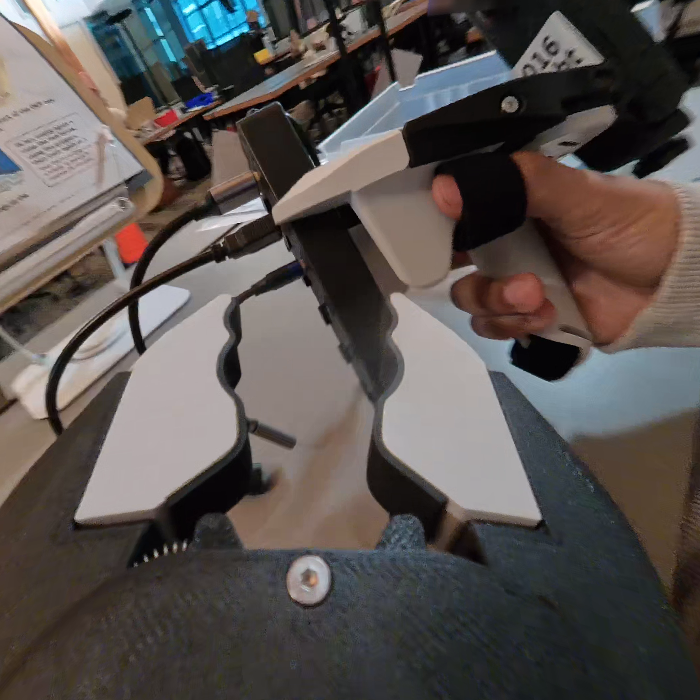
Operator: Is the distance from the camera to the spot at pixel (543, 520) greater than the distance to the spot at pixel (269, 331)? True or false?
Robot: false
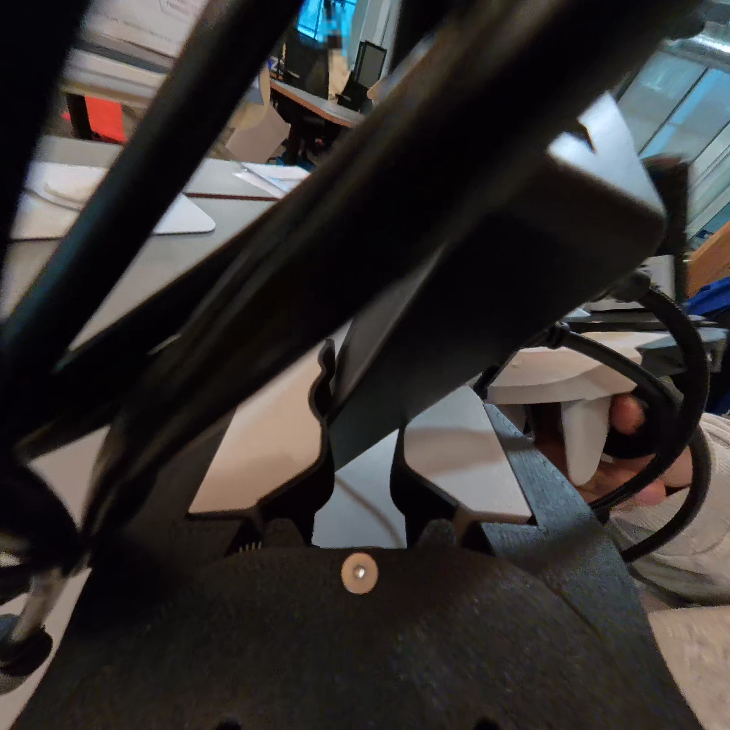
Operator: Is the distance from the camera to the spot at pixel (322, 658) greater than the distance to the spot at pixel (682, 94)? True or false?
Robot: false
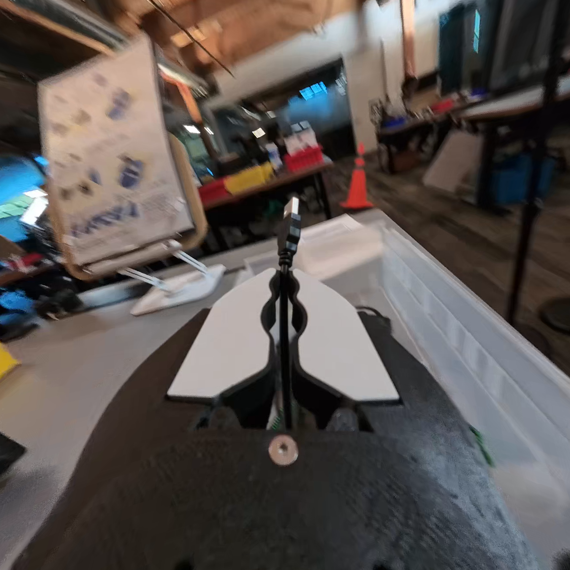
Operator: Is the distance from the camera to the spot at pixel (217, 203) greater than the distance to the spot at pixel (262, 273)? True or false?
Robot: true
